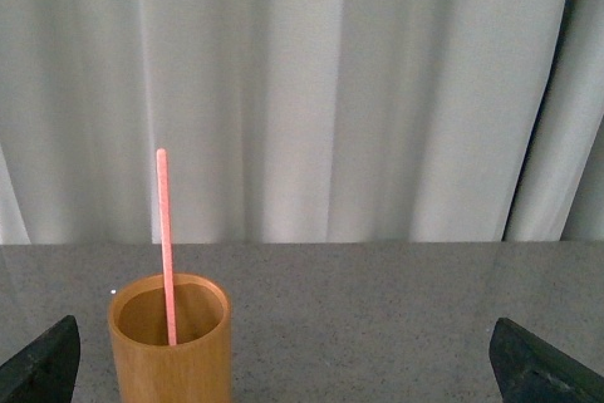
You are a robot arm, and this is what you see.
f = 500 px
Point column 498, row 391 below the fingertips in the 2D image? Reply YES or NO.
YES

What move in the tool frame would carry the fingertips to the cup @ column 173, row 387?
left by 0.047 m, down by 0.185 m, forward by 0.148 m

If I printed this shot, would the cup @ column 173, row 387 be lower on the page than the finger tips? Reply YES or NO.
YES

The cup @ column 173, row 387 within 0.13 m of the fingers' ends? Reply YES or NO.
NO

